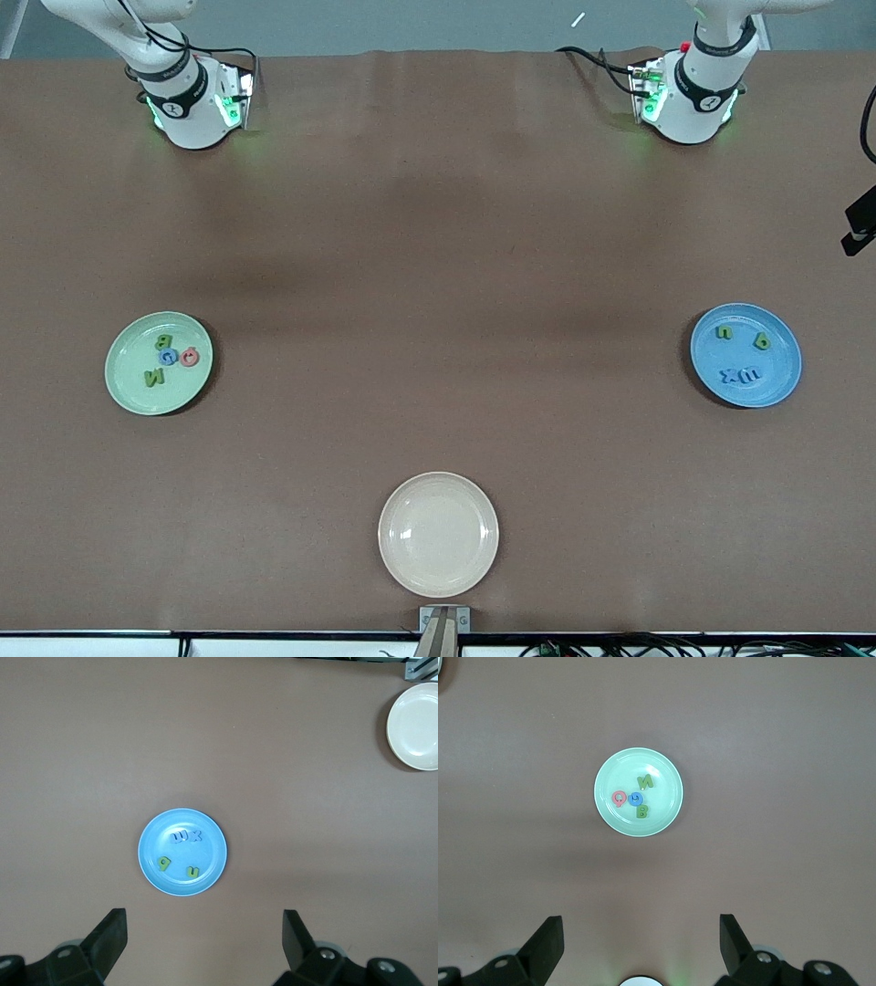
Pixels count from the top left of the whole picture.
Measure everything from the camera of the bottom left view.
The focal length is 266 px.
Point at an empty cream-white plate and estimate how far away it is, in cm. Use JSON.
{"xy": [413, 717], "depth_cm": 61.8}
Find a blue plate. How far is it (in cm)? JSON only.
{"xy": [148, 852], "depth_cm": 61.1}
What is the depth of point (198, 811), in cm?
62.1
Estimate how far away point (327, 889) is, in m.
0.636
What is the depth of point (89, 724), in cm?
60.5
